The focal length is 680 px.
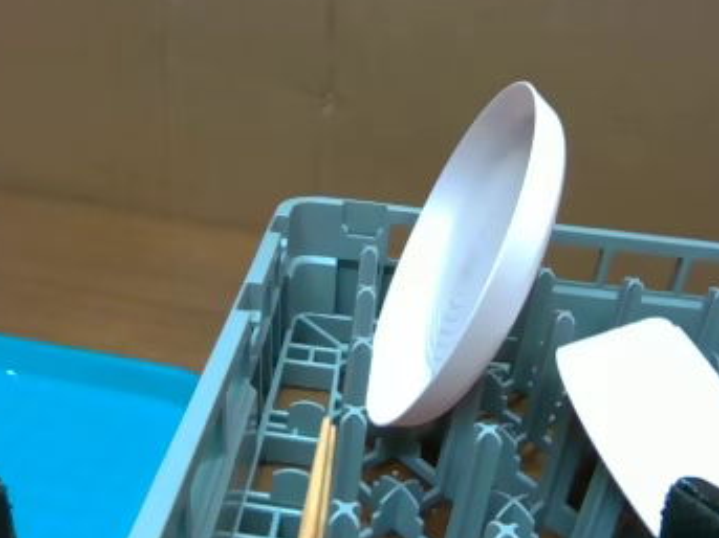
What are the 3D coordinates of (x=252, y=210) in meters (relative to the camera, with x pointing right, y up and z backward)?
(-0.104, 0.057, -0.652)

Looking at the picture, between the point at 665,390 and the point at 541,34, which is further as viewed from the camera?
the point at 541,34

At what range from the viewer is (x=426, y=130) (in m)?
0.593

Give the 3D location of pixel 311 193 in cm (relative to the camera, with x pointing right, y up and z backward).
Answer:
(-4.6, 7.1, -63.5)

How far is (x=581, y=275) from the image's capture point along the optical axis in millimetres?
478

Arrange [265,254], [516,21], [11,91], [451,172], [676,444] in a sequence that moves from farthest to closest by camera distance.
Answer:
1. [11,91]
2. [516,21]
3. [451,172]
4. [265,254]
5. [676,444]

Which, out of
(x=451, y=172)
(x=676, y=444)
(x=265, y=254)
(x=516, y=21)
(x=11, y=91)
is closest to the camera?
(x=676, y=444)

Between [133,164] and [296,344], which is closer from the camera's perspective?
[296,344]

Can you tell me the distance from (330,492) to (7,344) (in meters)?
0.258

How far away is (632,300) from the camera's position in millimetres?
449

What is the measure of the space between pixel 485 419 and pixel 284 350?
132 millimetres

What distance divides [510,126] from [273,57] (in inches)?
11.98

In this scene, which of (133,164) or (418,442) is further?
(133,164)

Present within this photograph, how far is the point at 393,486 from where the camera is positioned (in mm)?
325

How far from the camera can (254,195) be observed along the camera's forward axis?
0.646m

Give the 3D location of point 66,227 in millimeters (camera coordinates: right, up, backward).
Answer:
(-275, 39, -624)

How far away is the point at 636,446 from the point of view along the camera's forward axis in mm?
253

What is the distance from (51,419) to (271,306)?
141 mm

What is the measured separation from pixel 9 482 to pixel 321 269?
227mm

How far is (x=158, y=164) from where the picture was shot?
0.650 m

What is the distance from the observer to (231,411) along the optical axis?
29.6cm

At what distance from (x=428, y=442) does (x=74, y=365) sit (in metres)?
0.224

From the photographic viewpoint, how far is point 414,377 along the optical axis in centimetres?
34.4
